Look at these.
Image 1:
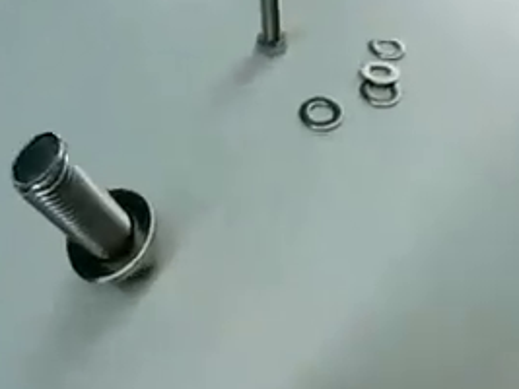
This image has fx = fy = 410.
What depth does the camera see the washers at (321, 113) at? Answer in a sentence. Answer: Looking through the camera, the washers at (321, 113) are about 0.185 metres away.
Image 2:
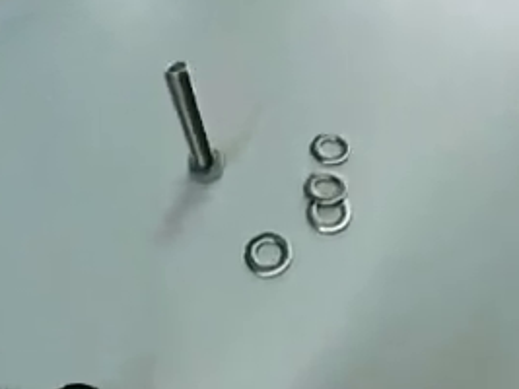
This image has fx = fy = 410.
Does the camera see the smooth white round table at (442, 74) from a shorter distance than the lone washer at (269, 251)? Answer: No.
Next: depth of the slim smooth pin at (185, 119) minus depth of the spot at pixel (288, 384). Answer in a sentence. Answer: The distance from the camera to the slim smooth pin at (185, 119) exceeds that to the spot at pixel (288, 384) by 0.025 metres.
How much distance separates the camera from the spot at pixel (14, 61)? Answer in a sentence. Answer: The spot at pixel (14, 61) appears at a camera distance of 0.295 metres.
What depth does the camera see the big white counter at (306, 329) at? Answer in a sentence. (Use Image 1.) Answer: The distance between the lens and the big white counter at (306, 329) is 0.138 metres.
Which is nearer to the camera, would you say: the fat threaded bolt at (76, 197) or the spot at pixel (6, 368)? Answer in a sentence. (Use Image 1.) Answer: Between the fat threaded bolt at (76, 197) and the spot at pixel (6, 368), the lens is nearest to the fat threaded bolt at (76, 197).
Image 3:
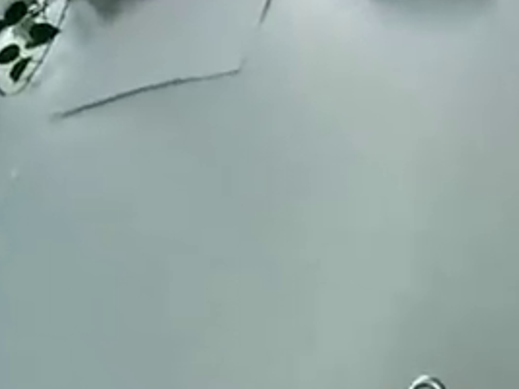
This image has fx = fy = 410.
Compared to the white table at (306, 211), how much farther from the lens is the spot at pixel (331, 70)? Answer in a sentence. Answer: The range offset of the spot at pixel (331, 70) beyond the white table at (306, 211) is 0.073 metres.
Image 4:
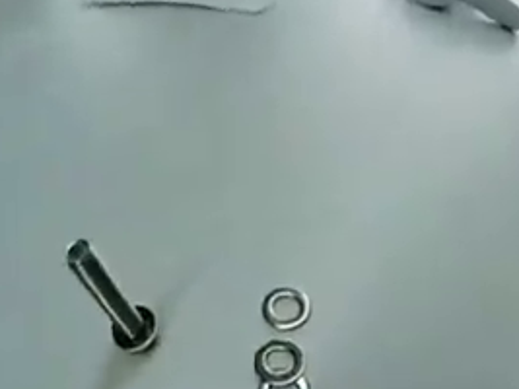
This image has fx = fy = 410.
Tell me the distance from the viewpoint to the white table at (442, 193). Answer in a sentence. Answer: Looking through the camera, the white table at (442, 193) is about 0.201 metres away.
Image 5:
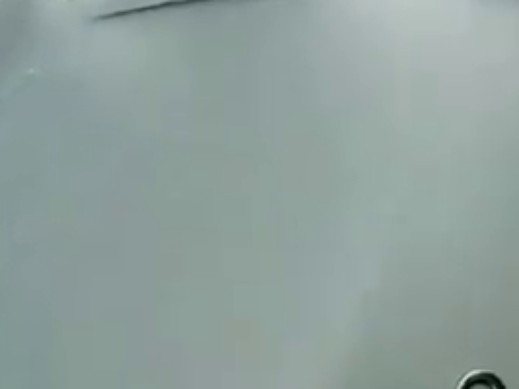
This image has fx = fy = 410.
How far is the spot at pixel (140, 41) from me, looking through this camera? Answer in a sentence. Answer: The spot at pixel (140, 41) appears at a camera distance of 0.314 metres.
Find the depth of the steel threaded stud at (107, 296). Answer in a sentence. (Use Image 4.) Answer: The z-distance from the camera to the steel threaded stud at (107, 296) is 0.127 metres.
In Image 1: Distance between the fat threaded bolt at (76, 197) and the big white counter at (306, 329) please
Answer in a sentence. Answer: The direct distance between the fat threaded bolt at (76, 197) and the big white counter at (306, 329) works out to 0.089 metres.
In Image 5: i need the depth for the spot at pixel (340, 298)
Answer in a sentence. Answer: Along the camera's viewing axis, the spot at pixel (340, 298) is 0.146 metres out.
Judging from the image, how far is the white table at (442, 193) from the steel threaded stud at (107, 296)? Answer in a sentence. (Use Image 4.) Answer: The straight-line distance between the white table at (442, 193) and the steel threaded stud at (107, 296) is 0.166 metres.
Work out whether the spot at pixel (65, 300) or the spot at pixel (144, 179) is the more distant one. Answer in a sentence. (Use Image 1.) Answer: Seen from the camera, of the spot at pixel (65, 300) and the spot at pixel (144, 179) the further one is the spot at pixel (144, 179).
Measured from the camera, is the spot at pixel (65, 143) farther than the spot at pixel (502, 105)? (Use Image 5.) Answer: Yes.
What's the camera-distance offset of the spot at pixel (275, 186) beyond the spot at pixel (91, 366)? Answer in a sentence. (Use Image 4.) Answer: The distance from the camera to the spot at pixel (275, 186) exceeds that to the spot at pixel (91, 366) by 0.059 metres.
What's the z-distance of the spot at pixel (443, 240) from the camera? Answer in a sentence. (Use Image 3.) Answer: The image puts the spot at pixel (443, 240) at a depth of 0.208 metres.
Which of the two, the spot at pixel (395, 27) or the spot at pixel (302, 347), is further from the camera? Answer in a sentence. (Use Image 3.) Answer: Out of the spot at pixel (395, 27) and the spot at pixel (302, 347), the one further from the camera is the spot at pixel (395, 27).
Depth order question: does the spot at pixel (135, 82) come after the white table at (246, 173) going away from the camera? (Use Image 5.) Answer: Yes.
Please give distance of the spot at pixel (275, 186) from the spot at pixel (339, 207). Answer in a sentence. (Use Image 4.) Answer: The estimated distance from the spot at pixel (339, 207) to the spot at pixel (275, 186) is 0.034 metres.
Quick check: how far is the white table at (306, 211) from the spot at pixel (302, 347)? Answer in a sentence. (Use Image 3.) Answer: The distance from the white table at (306, 211) to the spot at pixel (302, 347) is 0.083 metres.
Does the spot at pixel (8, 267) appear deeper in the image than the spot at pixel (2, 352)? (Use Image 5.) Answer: Yes.
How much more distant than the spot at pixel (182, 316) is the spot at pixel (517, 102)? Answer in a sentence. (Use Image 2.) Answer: The spot at pixel (517, 102) sits deeper in the scene than the spot at pixel (182, 316), by 0.052 metres.
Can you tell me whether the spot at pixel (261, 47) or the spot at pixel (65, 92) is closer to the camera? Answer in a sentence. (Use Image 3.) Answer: The nearer to the camera, of the spot at pixel (261, 47) and the spot at pixel (65, 92), is the spot at pixel (261, 47).
